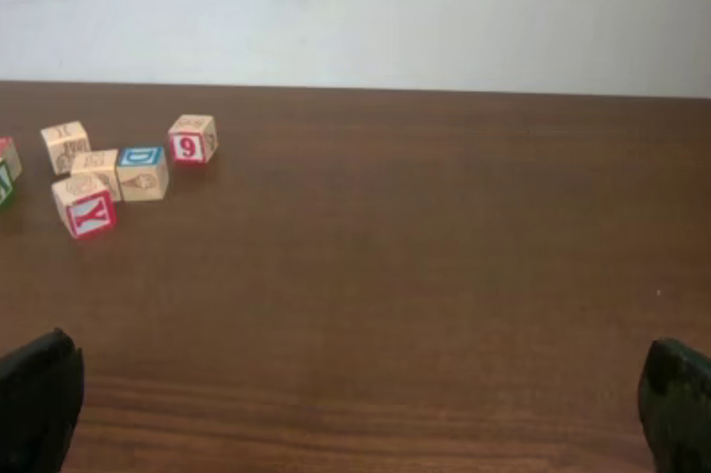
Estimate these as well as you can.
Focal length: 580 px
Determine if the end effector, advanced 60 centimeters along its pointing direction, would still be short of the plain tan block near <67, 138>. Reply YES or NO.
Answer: NO
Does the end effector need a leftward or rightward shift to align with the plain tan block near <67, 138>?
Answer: Left
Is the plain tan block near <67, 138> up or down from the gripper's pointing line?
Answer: Down
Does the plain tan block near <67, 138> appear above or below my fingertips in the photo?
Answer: Above
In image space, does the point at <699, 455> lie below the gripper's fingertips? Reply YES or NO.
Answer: YES
